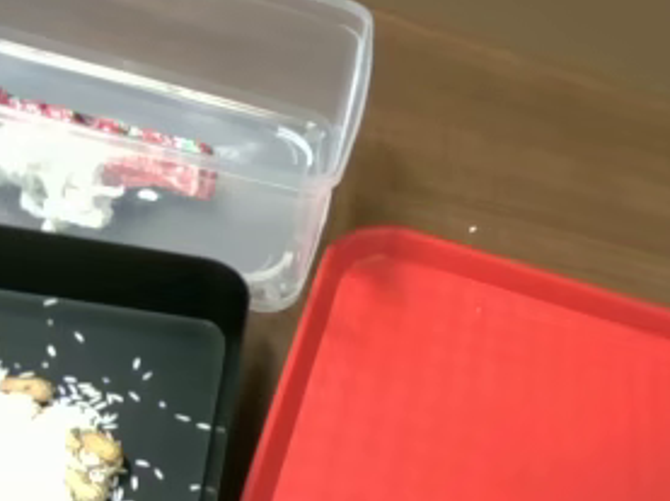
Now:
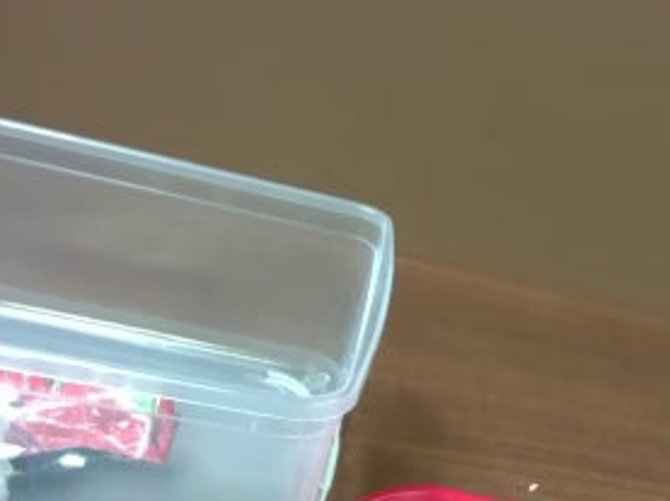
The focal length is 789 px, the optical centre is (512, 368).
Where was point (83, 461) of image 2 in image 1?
[156, 196]
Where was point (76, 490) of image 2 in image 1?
[152, 215]
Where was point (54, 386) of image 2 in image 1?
[127, 137]
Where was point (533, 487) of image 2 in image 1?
[473, 229]
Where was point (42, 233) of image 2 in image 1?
[97, 5]
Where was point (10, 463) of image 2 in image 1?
[115, 199]
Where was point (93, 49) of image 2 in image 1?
out of view
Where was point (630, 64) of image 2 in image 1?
out of view
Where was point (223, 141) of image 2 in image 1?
out of view
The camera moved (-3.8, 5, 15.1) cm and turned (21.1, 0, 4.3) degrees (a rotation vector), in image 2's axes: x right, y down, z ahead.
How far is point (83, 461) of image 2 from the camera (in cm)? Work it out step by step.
Match in image 1: (156, 196)
Lens distortion: small
Without the rotation = (156, 196) rotated by (-21.1, 0, -4.3) degrees = (157, 517)
Disparity in x = 157 - 83 = 74 px
Pixels from centre = 157 - 512 = -355 px
Depth = (focal length * move right - pixels from centre * move ahead) / disparity = (789 * (-3.8) - (-355) * 15.1) / 74 = (-2998.2 - (-5360.5)) / 74 = 2362.3 / 74 = 31.9 cm
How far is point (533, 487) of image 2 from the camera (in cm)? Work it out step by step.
Match in image 1: (473, 229)
Lens distortion: small
Without the rotation = (473, 229) rotated by (-21.1, 0, -4.3) degrees = (474, 526)
Disparity in x = 474 - 533 = -59 px
Pixels from centre = 474 - 512 = -38 px
Depth = (focal length * move right - pixels from centre * move ahead) / disparity = (789 * (-3.8) - (-38) * 15.1) / (-59) = (-2998.2 - (-573.8)) / (-59) = -2424.4 / (-59) = 41.1 cm
